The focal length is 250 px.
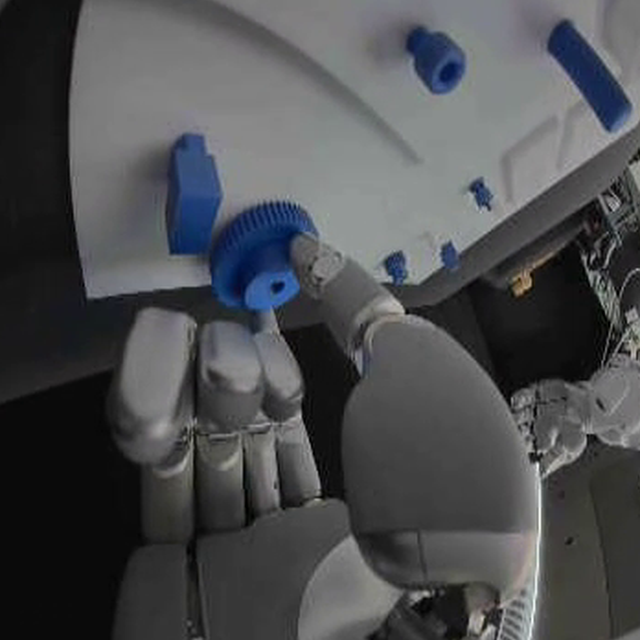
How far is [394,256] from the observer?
0.730ft

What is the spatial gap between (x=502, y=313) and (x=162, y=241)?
2.986 m

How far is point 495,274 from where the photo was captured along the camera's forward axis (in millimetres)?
1104

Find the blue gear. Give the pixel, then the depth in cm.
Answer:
[263,251], 12.4 cm

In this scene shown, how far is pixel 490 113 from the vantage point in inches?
3.90

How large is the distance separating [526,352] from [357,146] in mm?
2968

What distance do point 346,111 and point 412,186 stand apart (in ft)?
0.253

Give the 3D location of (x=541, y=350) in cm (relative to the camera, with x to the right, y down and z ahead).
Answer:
(232.8, 17.7, 198.5)

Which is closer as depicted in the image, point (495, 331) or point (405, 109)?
point (405, 109)

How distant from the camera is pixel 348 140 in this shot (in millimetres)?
99

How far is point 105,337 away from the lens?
12.9 cm

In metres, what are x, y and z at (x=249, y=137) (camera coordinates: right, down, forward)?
(-0.025, -0.053, 0.080)

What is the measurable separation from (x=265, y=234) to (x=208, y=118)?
0.057m

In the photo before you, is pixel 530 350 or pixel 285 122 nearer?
pixel 285 122

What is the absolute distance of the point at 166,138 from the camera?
2.53 inches

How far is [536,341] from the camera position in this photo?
2023mm

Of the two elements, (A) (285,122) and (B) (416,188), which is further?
(B) (416,188)

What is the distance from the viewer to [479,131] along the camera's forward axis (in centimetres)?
11.2
